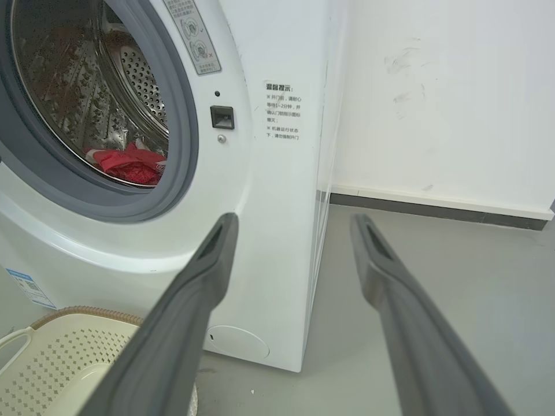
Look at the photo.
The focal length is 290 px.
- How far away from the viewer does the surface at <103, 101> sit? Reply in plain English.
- The surface at <103, 101> sits about 69.1 centimetres away.
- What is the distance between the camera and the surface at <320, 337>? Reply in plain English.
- Looks like 60.3 centimetres.
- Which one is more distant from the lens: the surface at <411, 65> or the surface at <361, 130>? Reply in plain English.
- The surface at <361, 130>.
